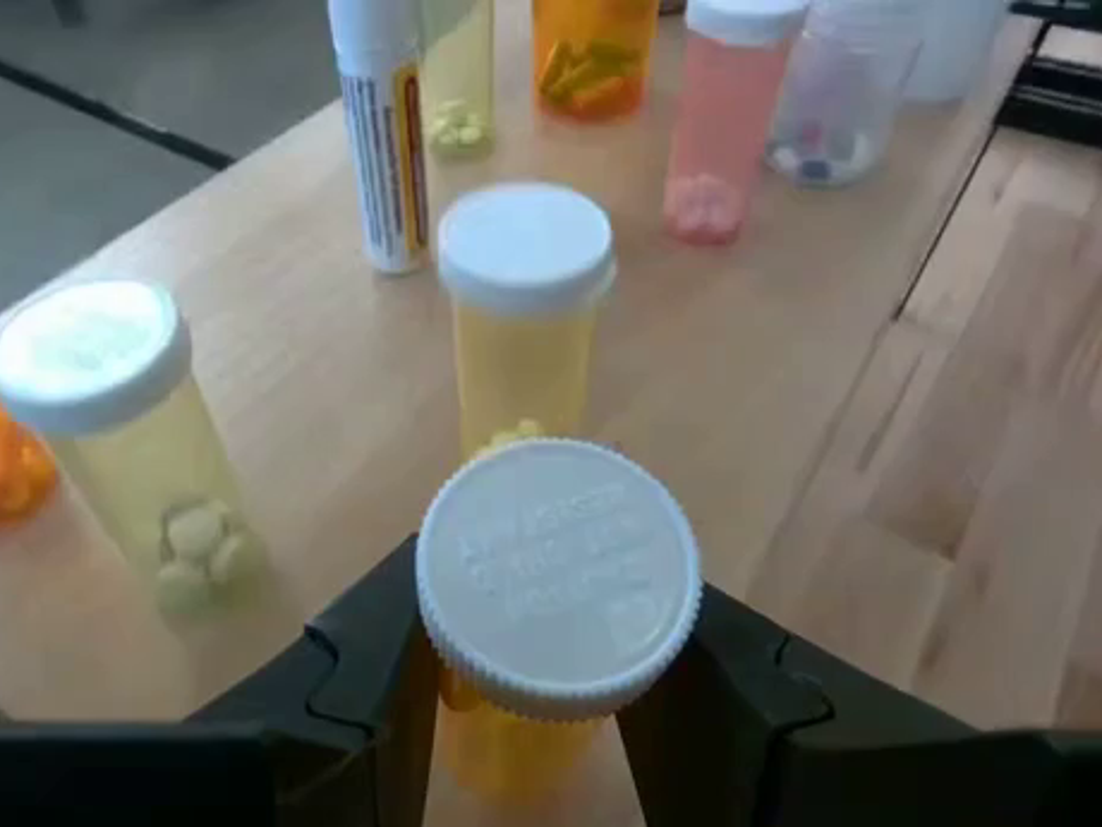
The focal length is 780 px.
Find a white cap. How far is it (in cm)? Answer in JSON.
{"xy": [556, 547], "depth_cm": 7.7}
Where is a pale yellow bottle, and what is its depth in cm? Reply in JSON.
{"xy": [523, 236], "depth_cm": 11.8}
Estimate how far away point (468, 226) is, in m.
0.120
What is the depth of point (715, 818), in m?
0.071
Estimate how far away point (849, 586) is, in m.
0.309
